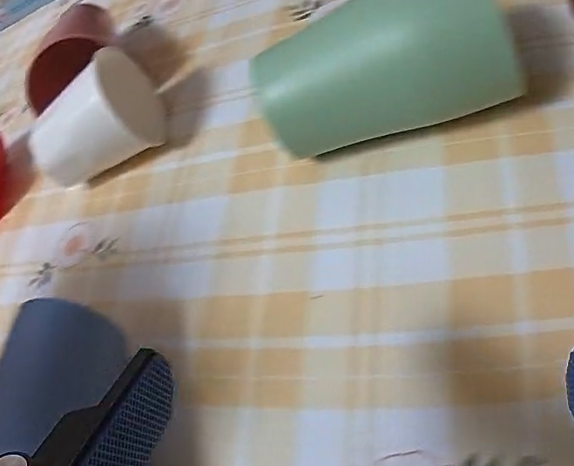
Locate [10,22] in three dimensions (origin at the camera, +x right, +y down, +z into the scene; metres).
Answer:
(-0.428, -0.307, 0.694)

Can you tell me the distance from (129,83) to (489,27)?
203mm

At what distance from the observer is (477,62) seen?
188 millimetres

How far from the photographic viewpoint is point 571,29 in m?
0.24

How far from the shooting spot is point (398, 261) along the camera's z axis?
21.0 centimetres

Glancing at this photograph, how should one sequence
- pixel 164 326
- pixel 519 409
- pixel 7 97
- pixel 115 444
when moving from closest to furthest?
pixel 115 444 < pixel 519 409 < pixel 164 326 < pixel 7 97

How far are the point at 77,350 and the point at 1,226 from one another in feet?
0.65

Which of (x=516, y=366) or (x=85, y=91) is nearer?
(x=516, y=366)

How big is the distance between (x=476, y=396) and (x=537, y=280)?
0.05m

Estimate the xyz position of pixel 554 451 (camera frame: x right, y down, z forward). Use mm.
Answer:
(84, 72, 149)

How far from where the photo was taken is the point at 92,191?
1.041ft

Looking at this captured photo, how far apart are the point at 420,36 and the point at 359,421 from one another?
5.67 inches

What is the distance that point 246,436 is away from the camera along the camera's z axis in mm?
196

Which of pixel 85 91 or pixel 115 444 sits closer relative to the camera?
pixel 115 444

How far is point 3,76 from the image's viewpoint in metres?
0.51

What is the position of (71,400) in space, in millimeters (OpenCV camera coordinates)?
(-82, 62, 185)

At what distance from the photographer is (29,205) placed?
34.3 centimetres

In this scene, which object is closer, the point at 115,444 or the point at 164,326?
the point at 115,444

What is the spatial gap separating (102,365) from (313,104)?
135mm

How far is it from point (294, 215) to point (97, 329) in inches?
3.95

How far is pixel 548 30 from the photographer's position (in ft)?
0.79

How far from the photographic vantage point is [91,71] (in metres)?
0.27

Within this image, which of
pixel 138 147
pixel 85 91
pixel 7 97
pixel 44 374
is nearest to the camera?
pixel 44 374
